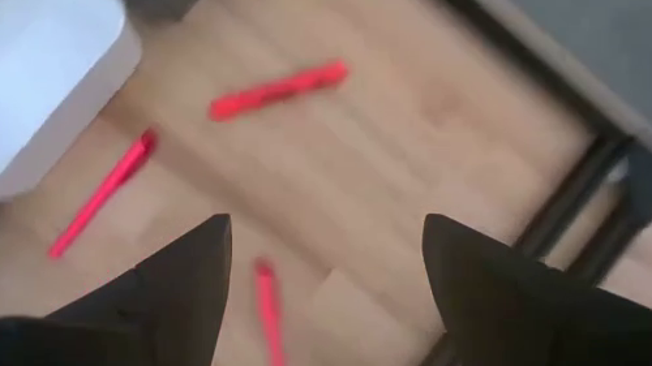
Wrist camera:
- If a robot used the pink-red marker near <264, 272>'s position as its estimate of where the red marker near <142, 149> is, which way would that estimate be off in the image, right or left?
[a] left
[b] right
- b
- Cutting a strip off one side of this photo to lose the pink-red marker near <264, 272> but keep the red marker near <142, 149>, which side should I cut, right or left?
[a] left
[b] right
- b
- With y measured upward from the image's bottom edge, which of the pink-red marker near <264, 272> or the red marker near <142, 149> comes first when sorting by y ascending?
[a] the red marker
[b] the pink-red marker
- b
